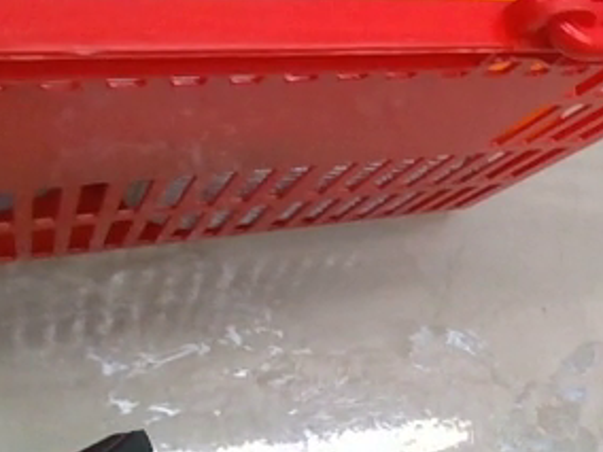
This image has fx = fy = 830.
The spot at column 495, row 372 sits 17in from the camera.
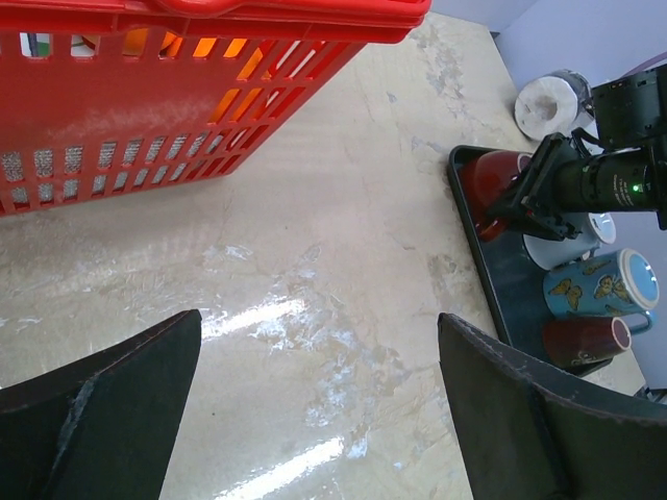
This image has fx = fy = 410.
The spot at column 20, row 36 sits 5in from the camera.
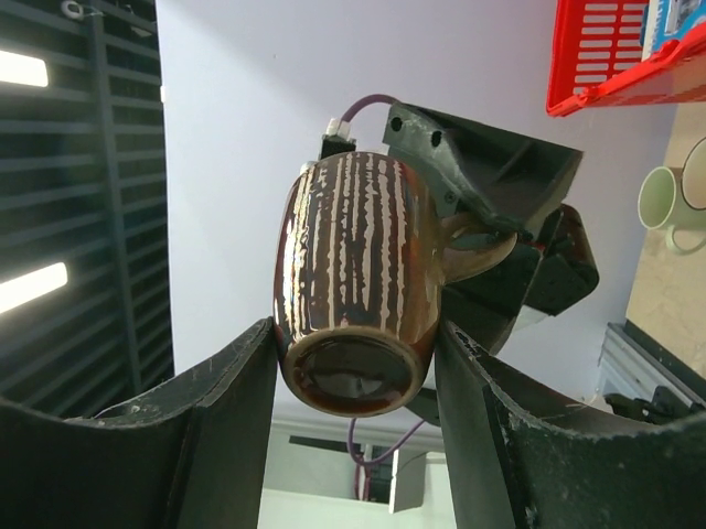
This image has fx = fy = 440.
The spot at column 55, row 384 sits 95in from the camera.
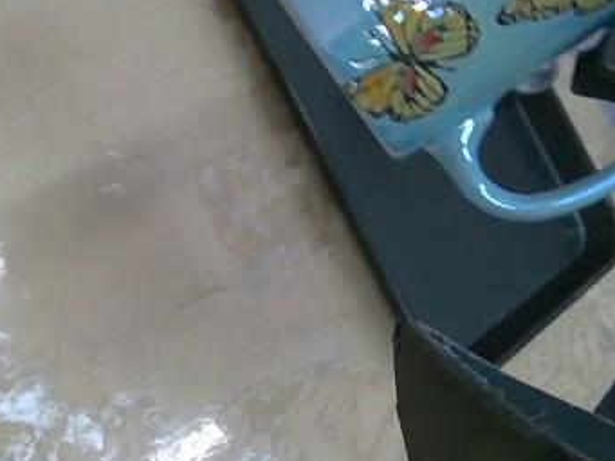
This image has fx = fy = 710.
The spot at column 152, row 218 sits 15in from the camera.
